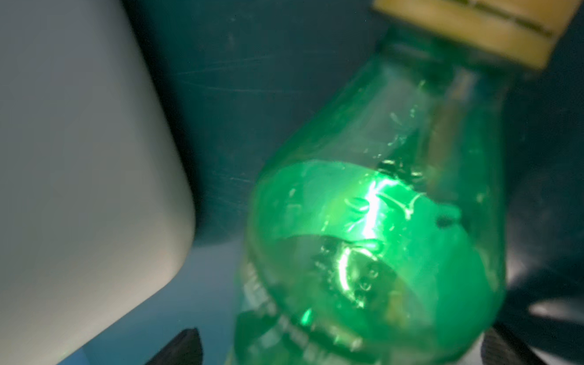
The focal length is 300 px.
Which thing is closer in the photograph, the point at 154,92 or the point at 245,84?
the point at 245,84

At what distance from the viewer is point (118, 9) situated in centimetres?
14.7

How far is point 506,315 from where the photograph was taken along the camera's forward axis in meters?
0.087

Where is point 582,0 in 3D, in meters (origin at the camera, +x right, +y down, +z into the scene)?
(0.063, -0.037, 0.055)

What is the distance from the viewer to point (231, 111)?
139 millimetres

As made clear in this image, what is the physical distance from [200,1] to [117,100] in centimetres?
5.3

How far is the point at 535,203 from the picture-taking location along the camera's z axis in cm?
7.2

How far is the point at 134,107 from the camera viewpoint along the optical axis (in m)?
0.143

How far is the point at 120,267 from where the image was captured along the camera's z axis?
5.46 inches

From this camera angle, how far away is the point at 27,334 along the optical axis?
11.8 centimetres

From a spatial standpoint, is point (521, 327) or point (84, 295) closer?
point (521, 327)

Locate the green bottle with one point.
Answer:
(365, 251)

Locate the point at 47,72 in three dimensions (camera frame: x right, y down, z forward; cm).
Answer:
(-8.8, -3.8, 12.0)

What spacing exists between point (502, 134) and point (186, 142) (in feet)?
0.492

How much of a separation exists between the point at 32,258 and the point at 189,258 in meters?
0.105

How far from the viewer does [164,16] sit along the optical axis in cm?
14.8

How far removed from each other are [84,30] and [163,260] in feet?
0.332

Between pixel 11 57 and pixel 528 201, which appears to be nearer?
pixel 528 201
